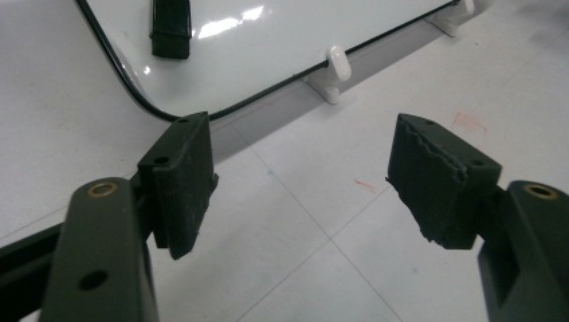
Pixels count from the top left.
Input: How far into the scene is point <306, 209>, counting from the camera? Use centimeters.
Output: 16.2 centimeters
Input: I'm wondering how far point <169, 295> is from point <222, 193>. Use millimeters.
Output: 55 millimeters
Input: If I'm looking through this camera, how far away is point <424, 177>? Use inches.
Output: 3.6 inches
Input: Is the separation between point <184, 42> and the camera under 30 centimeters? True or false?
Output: true
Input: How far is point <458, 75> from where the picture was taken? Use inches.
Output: 9.9 inches
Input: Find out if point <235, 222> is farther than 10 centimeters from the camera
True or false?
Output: true
